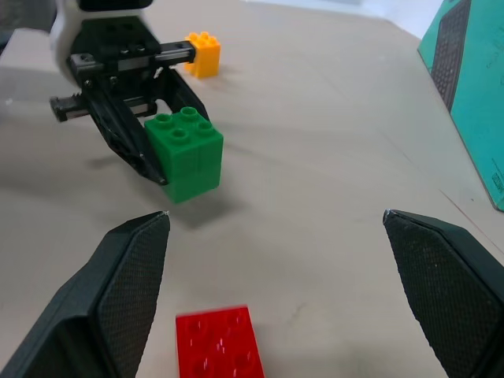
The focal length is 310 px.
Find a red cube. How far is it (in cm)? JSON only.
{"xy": [216, 342], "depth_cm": 12.2}
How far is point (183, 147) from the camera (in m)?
0.160
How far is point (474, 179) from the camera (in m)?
0.308
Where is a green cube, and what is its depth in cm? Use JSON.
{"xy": [183, 153], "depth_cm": 15.9}
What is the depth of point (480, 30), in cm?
38.8
